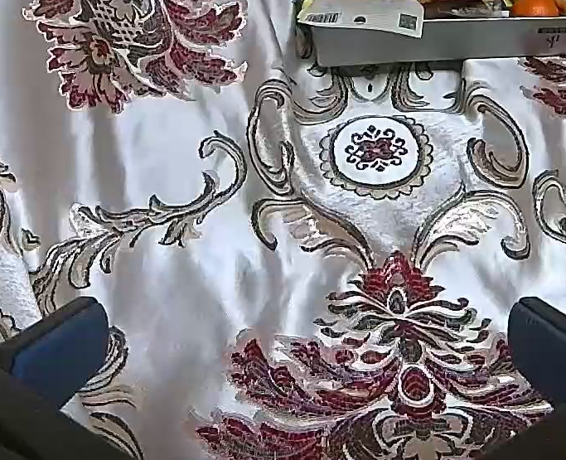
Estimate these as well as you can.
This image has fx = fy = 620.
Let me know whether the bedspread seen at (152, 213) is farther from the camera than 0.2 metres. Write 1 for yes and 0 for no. 1
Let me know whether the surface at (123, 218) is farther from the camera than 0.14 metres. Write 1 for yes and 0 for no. 1
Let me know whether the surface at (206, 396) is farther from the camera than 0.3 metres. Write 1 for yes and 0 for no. 0
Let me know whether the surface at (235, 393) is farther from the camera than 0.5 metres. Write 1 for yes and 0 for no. 0
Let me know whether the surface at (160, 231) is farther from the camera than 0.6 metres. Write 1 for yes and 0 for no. 0
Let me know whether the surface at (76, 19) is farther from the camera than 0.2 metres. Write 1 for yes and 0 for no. 1
